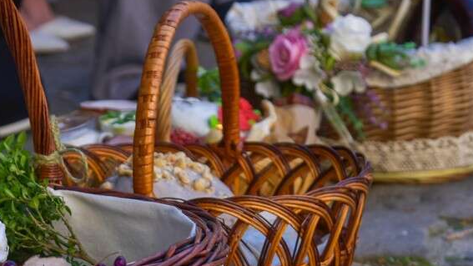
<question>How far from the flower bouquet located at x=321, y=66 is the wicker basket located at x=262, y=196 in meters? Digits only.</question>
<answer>0.58</answer>
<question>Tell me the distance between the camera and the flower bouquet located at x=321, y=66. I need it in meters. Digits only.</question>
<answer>2.05</answer>
